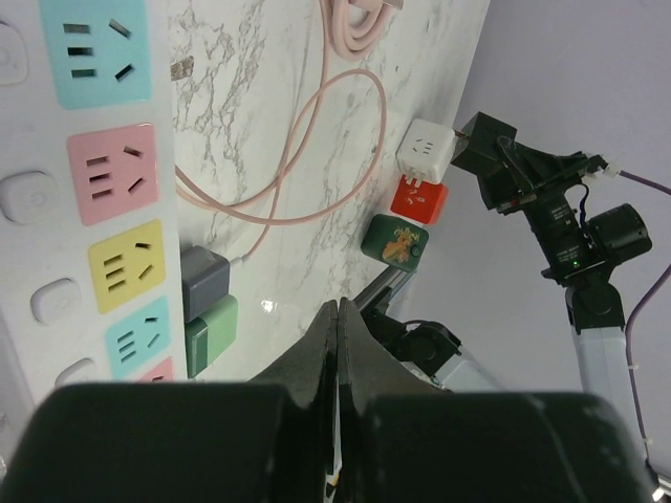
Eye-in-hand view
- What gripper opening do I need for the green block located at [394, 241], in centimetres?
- Maybe 7.3 cm.
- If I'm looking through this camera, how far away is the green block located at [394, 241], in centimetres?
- Approximately 48.8 cm.
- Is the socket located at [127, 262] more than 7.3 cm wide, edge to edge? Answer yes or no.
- No
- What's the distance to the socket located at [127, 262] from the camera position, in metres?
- It's roughly 0.171 m from the lens.
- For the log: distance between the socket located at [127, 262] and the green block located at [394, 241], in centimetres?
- Around 35.3 cm.
